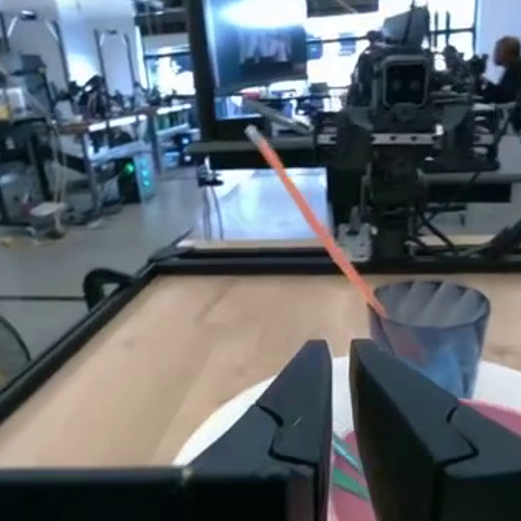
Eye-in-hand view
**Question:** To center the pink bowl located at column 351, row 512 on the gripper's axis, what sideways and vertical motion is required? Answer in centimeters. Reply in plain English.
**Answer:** Aiming the tool tip at the pink bowl without moving forward requires 2.2 centimeters to the right and 15.1 centimeters down.

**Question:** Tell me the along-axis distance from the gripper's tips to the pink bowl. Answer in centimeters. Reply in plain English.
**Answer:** The fingertips would draw level with the pink bowl after a forward move of 10.4 centimeters.

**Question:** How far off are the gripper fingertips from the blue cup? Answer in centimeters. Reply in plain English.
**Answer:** The straight-line distance between the gripper tips and the blue cup is 24.0 centimeters.

